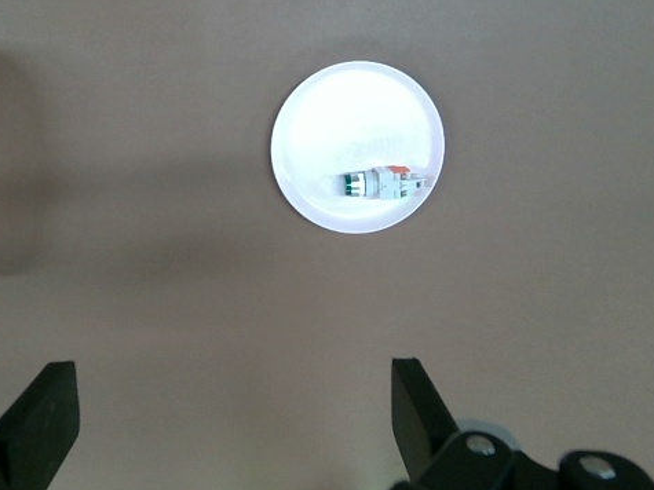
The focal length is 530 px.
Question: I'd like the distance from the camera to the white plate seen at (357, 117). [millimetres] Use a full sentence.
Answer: In this image, the depth of the white plate seen at (357, 117) is roughly 576 mm.

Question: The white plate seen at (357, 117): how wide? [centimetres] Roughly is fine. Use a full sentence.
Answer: Width-wise, the white plate seen at (357, 117) comes in at 19 cm.

